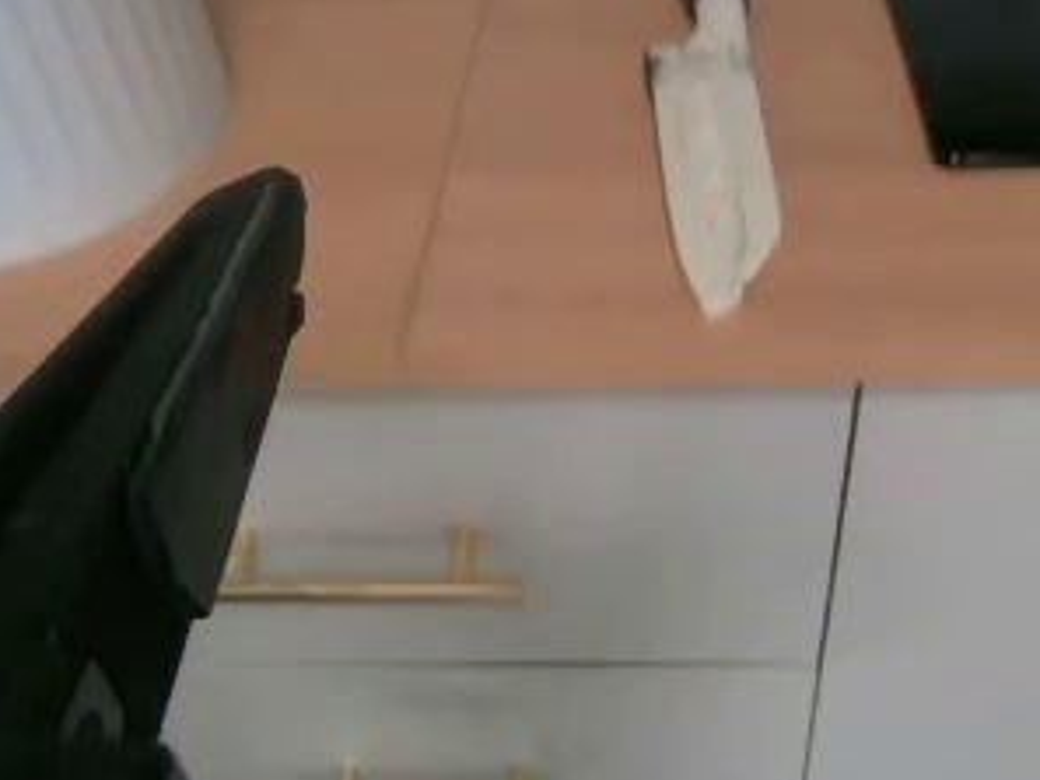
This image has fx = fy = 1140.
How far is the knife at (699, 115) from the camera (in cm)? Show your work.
Physical size ~ 4.2 cm
Opposite edges: (656, 121), (757, 108)
Size in pixels = sqrt((757 - 656)**2 + (121 - 108)**2) = 102 px
Depth = focal length * physical size / size in pixels = 1140 * 4.2 / 102 = 46.9 cm
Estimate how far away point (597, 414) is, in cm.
42.2
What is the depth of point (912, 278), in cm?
41.5
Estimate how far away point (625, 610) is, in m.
0.540
